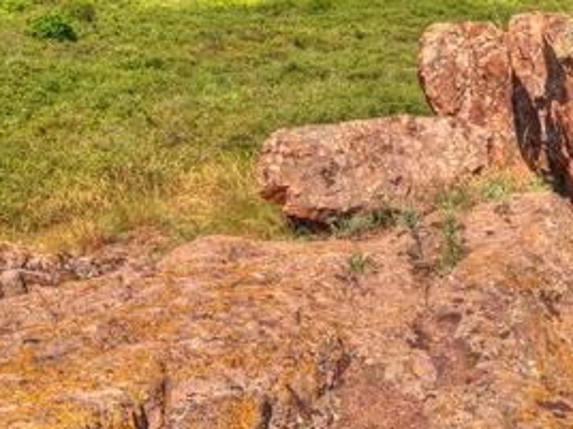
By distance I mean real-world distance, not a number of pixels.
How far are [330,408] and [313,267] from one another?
6.82 ft

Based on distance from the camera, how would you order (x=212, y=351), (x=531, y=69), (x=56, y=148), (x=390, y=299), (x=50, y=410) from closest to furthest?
(x=50, y=410) → (x=212, y=351) → (x=390, y=299) → (x=531, y=69) → (x=56, y=148)

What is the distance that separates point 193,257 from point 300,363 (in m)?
2.60

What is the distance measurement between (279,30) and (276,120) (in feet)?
49.3

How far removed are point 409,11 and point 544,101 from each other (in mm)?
30499

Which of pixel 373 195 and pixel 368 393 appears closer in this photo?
pixel 368 393

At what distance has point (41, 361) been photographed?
219 inches

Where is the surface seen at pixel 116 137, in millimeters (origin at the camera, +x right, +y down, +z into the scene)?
(-3873, -1816, 19156)

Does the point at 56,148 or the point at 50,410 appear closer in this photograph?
the point at 50,410

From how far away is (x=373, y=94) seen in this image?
23.2m

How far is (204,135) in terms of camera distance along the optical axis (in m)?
19.1

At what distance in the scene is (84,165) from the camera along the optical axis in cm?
1633

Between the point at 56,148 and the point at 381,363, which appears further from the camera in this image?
the point at 56,148

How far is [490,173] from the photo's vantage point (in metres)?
10.5

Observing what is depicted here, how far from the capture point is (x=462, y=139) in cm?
1068

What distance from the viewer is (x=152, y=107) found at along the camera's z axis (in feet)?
72.4

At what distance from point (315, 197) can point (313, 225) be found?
18.5 inches

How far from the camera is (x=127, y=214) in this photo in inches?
450

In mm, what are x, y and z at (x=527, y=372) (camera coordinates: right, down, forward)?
(1838, 1222, 5821)

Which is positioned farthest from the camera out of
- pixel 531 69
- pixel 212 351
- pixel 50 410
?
pixel 531 69

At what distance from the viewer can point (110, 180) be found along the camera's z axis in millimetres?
14280

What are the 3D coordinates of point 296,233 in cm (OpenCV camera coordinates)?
(15, 25, 1044)

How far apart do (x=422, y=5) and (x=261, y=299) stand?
37.0 meters
